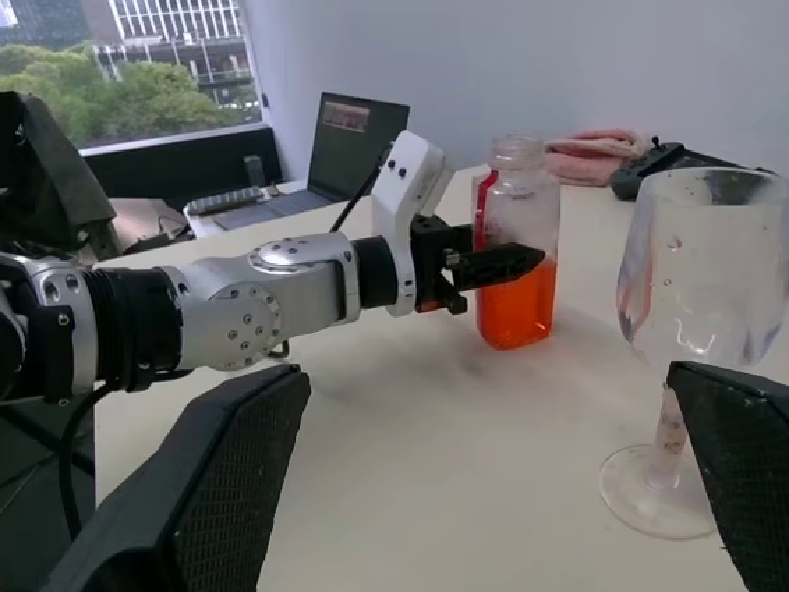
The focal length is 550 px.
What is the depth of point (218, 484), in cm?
6.8
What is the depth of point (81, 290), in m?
0.267
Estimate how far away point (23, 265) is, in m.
0.263
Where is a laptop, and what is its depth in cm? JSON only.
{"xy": [356, 127], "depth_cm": 99.4}
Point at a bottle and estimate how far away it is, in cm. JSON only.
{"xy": [519, 197], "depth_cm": 36.2}
